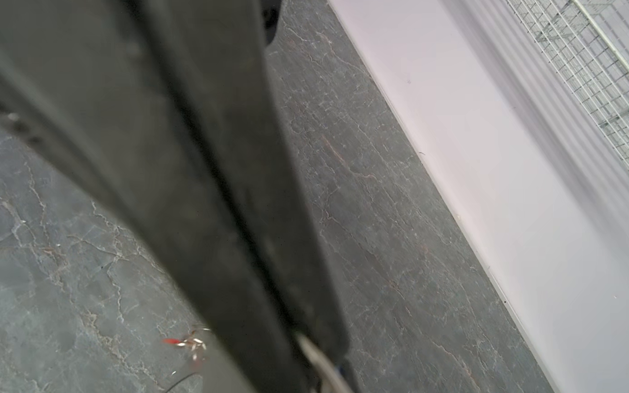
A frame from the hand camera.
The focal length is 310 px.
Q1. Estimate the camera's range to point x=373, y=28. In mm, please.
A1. Looks like 634 mm.

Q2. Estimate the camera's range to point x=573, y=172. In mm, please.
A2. Looks like 440 mm.

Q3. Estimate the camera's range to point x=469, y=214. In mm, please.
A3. Looks like 561 mm.

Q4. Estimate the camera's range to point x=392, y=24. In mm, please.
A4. Looks like 601 mm.

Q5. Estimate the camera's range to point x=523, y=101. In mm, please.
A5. Looks like 469 mm.

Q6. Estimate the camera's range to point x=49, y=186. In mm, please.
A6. Looks like 300 mm.

